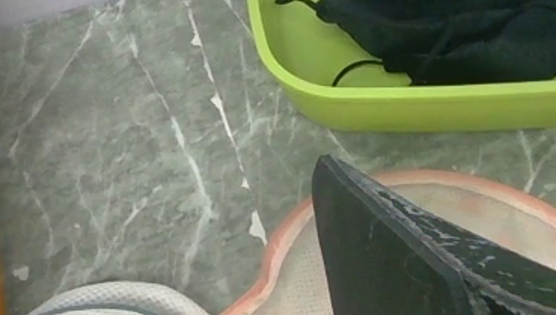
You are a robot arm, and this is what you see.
**Question:** Does the spot at pixel (205, 12) lie farther from the camera than the spot at pixel (531, 142)?
**Answer:** Yes

**Question:** Measure the straight-line distance from the spot at pixel (270, 82) to the spot at pixel (531, 142). [mm] Reply in plain English.
**Answer:** Measured point to point, the spot at pixel (270, 82) and the spot at pixel (531, 142) are 199mm apart.

**Question:** What depth would a depth sensor at the camera report for the spot at pixel (330, 50)? [mm] Reply in plain English.
**Answer:** The distance between the camera and the spot at pixel (330, 50) comes out to 554mm.

**Question:** Is it the case that the spot at pixel (407, 258) is closer to the camera than the spot at pixel (526, 127)?
**Answer:** Yes

**Question:** distance camera the spot at pixel (5, 116)
[mm] Reply in plain English.
**Answer:** The camera sees the spot at pixel (5, 116) at a depth of 551mm.

**Question:** At what distance from the camera does the spot at pixel (270, 82) appear? [mm] Reply in plain English.
**Answer:** Seen from the camera, the spot at pixel (270, 82) lies at a depth of 555mm.

**Question:** Estimate, in the real 3D scene, the distance from the spot at pixel (330, 50) to the spot at pixel (407, 258). [mm] Reply in plain English.
**Answer:** The straight-line distance between the spot at pixel (330, 50) and the spot at pixel (407, 258) is 468mm.

